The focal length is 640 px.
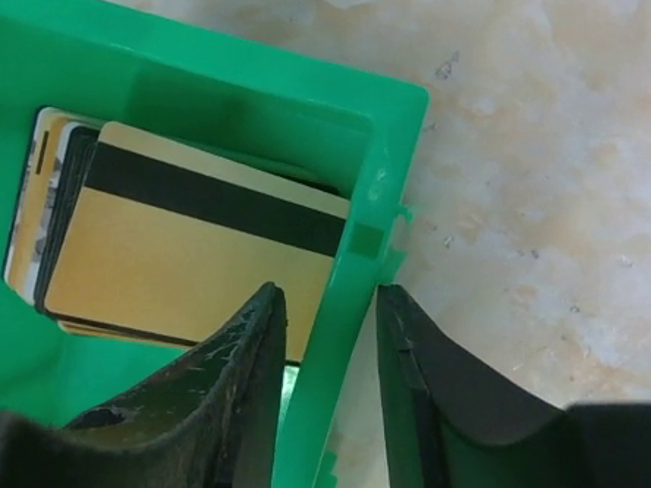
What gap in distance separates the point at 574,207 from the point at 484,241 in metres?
0.031

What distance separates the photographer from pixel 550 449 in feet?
0.129

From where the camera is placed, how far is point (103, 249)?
0.173 metres

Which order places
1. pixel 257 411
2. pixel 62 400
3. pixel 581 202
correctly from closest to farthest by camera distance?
pixel 257 411, pixel 581 202, pixel 62 400

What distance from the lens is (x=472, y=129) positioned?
206mm

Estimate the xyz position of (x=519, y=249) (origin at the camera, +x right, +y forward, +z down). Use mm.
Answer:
(64, 207, 2)

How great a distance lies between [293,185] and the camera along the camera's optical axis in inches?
7.11

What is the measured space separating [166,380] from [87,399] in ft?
0.539

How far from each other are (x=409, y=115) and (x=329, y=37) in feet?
0.271

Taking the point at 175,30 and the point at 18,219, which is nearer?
the point at 175,30

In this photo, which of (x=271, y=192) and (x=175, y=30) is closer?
(x=175, y=30)

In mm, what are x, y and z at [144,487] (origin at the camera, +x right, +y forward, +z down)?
(-13, 49, 18)

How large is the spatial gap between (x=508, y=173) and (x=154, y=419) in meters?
0.159

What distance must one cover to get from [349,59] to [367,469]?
14.2 centimetres

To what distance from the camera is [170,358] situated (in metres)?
0.229

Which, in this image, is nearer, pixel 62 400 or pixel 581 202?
pixel 581 202

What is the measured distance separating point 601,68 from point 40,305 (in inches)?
7.17

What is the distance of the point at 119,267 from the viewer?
17.5 cm

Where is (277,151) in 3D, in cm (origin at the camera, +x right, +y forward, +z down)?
(-1.5, 20.8, -3.0)

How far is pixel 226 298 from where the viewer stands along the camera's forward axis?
0.185 m

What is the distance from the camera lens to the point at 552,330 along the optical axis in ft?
0.682

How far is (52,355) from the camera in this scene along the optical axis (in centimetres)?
22.9

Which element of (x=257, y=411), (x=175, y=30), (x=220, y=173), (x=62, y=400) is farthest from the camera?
(x=62, y=400)
